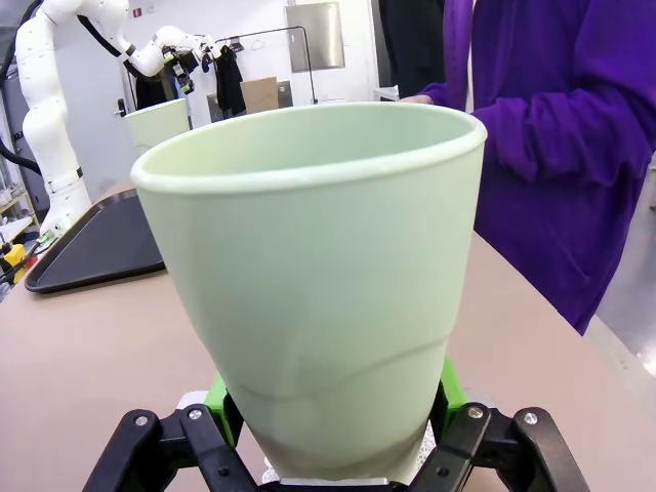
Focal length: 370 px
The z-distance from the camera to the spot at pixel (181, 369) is 237 mm.
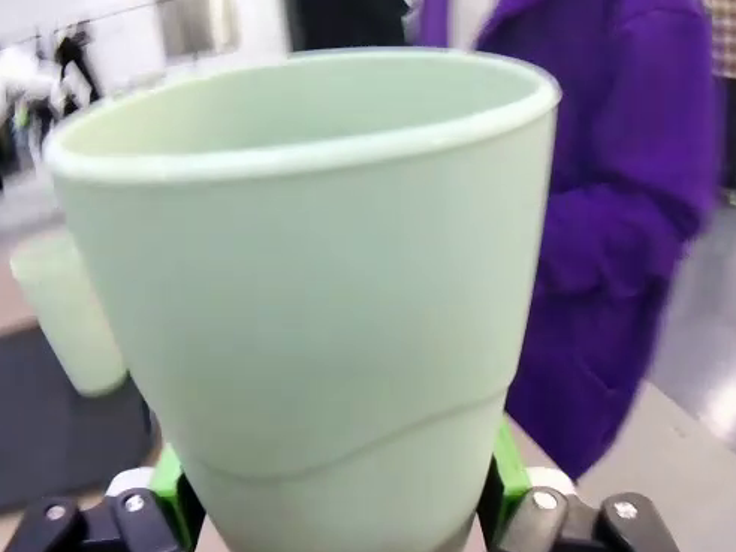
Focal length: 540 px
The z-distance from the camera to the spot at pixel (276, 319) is 60 mm.
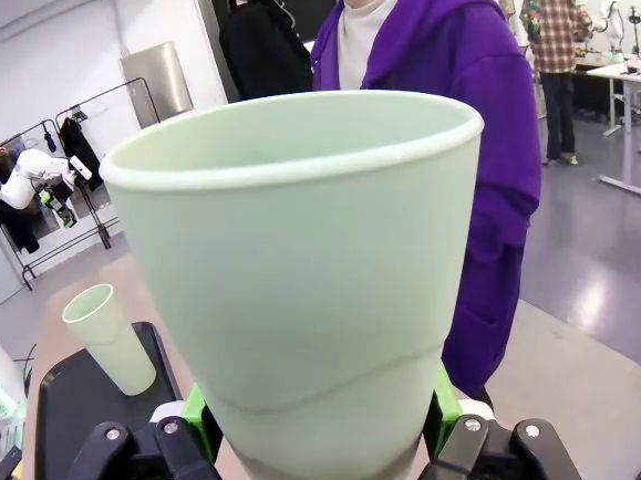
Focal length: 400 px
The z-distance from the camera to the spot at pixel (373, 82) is 514 mm.
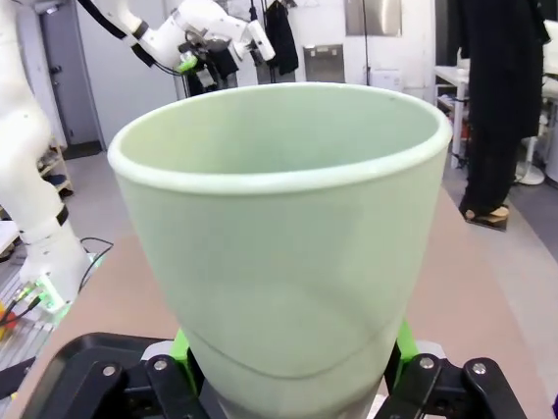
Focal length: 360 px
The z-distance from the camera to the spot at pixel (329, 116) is 116 mm.
